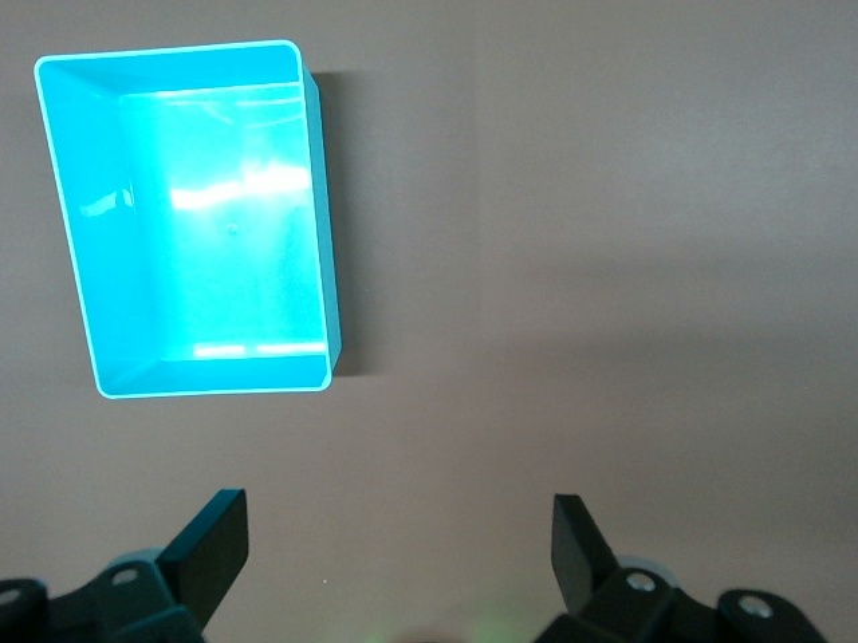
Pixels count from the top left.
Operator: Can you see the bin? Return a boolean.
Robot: True
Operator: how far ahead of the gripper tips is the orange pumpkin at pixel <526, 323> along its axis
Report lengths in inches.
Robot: Can't see any orange pumpkin
